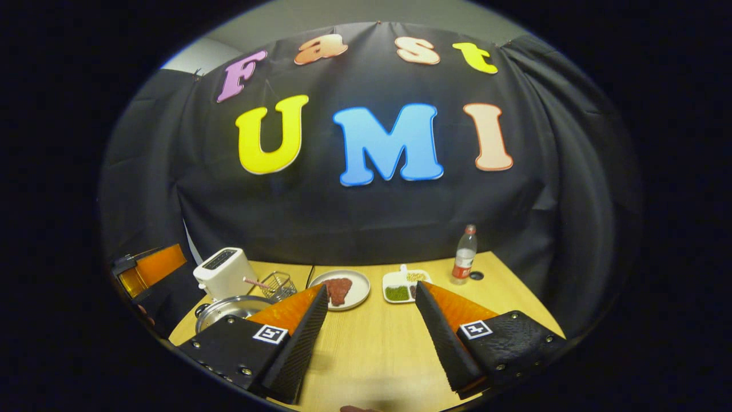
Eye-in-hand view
1. What's the distance to point <270, 309> from the camera position?
Options: 49 mm | 93 mm
93 mm
2. Say whether point <469, 162> is located less than 330 mm from the camera that shot this.
Options: No | Yes
No
3. How far away does the white toaster @ <223, 272> sit from the point where this was shot?
Options: 397 mm | 204 mm
397 mm
4. What depth does the camera see the white divided dish @ <403, 286> at?
Options: 525 mm | 2529 mm | 5553 mm | 1152 mm
525 mm
5. Could you tell me how far apart the white toaster @ <223, 272> and the white divided dish @ <403, 286> really are?
Options: 568 mm | 1038 mm
568 mm
6. Can you measure point <395, 304> to the bottle @ <464, 254>?
Options: 66 mm | 131 mm | 260 mm
260 mm
7. Now determine: point <385, 267> or the bottle @ <464, 254>, which is farther from the camera?
Options: the bottle @ <464, 254> | point <385, 267>
point <385, 267>
8. the camera and point <401, 137> less than 280 mm apart?
Options: Yes | No
No
